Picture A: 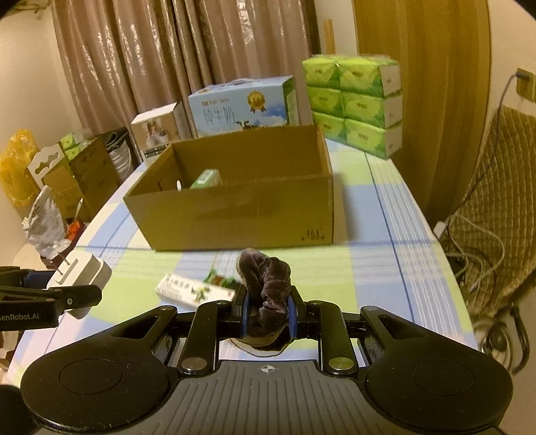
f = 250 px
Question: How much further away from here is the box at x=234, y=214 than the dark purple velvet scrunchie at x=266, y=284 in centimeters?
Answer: roughly 24.2 centimetres

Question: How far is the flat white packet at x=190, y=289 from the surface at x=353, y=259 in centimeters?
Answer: roughly 24.5 centimetres

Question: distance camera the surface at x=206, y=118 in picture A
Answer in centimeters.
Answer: roughly 62.7 centimetres

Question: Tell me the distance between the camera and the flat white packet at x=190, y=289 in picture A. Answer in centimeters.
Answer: roughly 33.8 centimetres

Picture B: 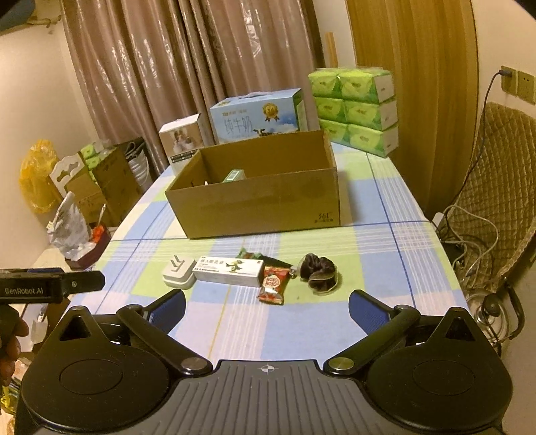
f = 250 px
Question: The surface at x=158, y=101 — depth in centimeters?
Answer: roughly 146.4 centimetres

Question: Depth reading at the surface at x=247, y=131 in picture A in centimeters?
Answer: roughly 48.1 centimetres

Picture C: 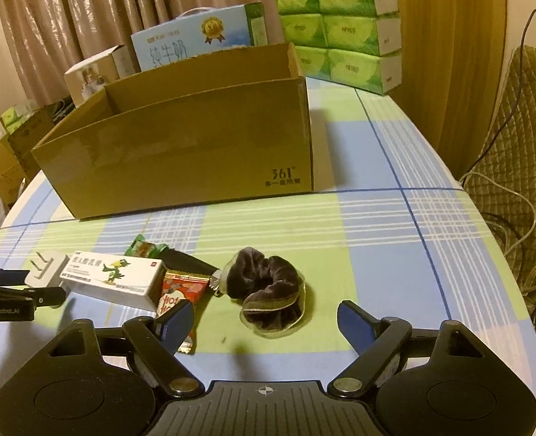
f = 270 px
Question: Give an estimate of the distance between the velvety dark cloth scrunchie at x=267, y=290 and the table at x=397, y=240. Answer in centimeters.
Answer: roughly 13.6 centimetres

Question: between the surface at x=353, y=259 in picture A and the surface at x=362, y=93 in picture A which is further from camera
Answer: the surface at x=362, y=93 in picture A

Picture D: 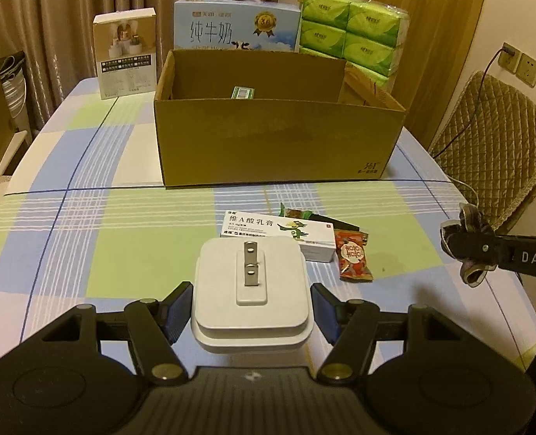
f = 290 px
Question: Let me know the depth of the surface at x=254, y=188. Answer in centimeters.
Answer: roughly 39.8 centimetres

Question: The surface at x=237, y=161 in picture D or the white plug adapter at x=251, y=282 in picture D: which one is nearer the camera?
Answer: the white plug adapter at x=251, y=282 in picture D

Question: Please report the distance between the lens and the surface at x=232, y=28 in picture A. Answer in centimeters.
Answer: roughly 107.8 centimetres

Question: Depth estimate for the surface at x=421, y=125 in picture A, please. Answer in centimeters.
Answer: roughly 63.4 centimetres

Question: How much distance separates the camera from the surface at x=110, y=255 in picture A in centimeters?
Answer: roughly 46.2 centimetres

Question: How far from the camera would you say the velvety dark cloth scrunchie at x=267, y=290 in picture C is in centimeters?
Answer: roughly 18.5 centimetres

